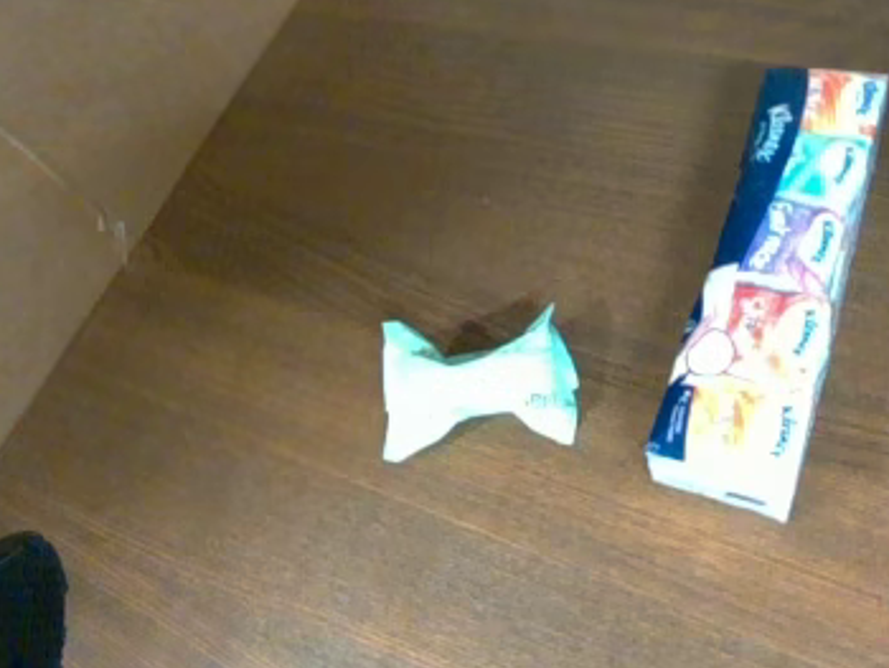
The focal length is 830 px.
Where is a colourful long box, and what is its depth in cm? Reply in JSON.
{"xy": [727, 443], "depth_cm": 40.6}
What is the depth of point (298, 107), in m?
0.70
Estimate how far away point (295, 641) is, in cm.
47.0
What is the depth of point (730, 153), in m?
0.56
